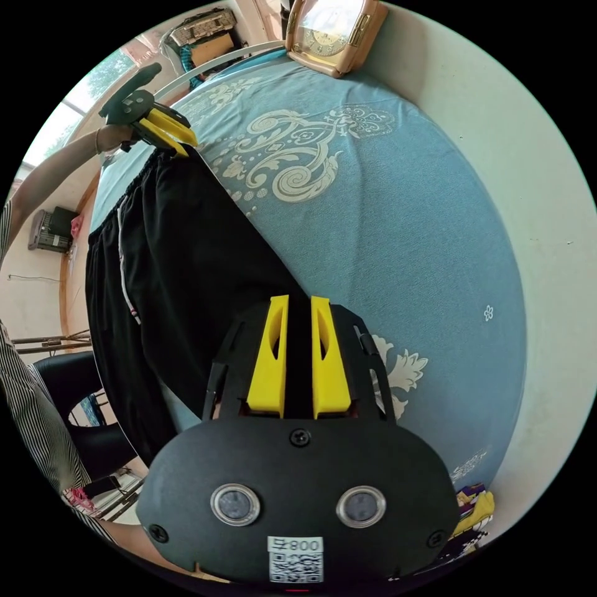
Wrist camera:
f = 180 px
**Question:** Using depth, how far is the spot at pixel [182, 185] from the spot at pixel [374, 207]?
A. 718 millimeters
B. 350 millimeters
**Answer:** B

**Question:** Using depth, how far is the spot at pixel [165, 240] from the spot at pixel [340, 208]?
A. 637 millimeters
B. 294 millimeters
**Answer:** B

**Question:** Using depth, how far is the spot at pixel [405, 175] from the spot at pixel [417, 263]?
A. 152 millimeters
B. 300 millimeters
C. 594 millimeters
**Answer:** A

**Question:** Need depth of the spot at pixel [182, 185] from the camera.
A. 247 millimeters
B. 154 millimeters
**Answer:** A

**Question:** depth from camera for the spot at pixel [417, 263]
A. 209 millimeters
B. 308 millimeters
C. 142 millimeters
D. 96 millimeters
**Answer:** A

**Question:** Camera-to-spot at pixel [165, 240] range?
A. 823 millimeters
B. 131 millimeters
C. 241 millimeters
D. 446 millimeters
**Answer:** C

**Question:** Find the distance between the spot at pixel [405, 175] and the camera.
A. 207 millimeters
B. 138 millimeters
**Answer:** A

**Question:** How far away from the viewer does the spot at pixel [374, 207] sit?
A. 215 millimeters
B. 417 millimeters
**Answer:** A

